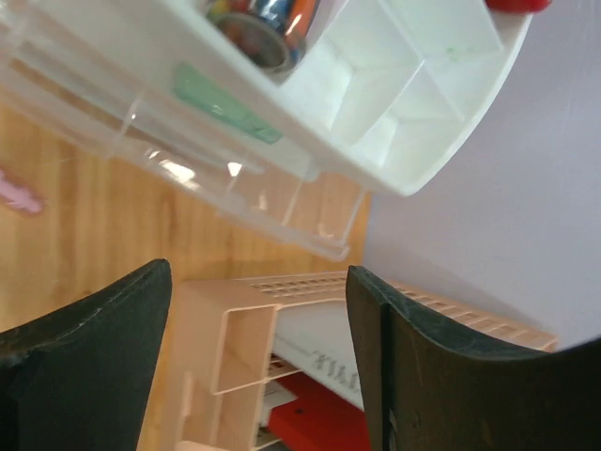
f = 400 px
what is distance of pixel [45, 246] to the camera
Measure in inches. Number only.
12.6
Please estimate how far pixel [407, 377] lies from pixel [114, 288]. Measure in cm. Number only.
8.0
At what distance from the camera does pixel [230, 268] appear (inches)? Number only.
18.4
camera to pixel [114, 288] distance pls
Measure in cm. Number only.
11.1
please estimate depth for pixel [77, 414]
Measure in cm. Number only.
7.8
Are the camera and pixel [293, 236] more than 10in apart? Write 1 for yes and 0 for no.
1
